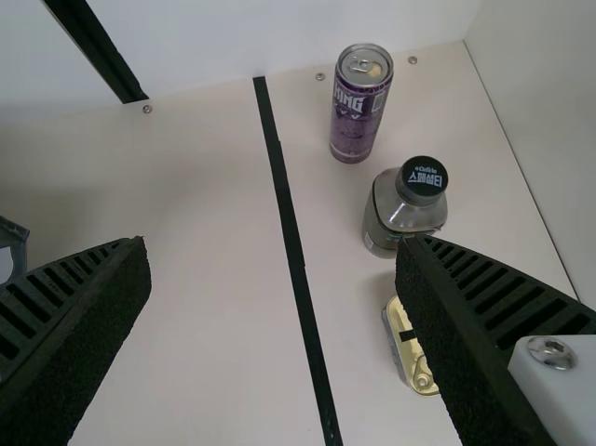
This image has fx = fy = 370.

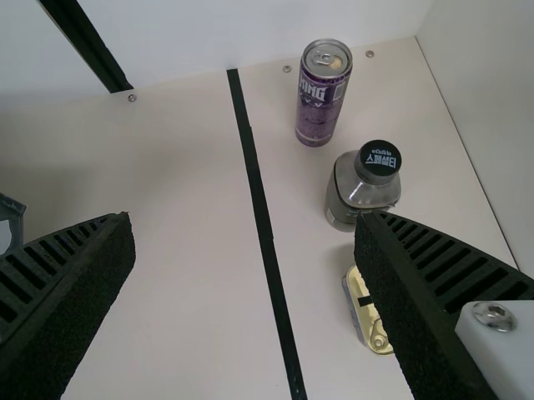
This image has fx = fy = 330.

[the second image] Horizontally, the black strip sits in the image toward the left.
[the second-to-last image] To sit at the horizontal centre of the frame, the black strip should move right.
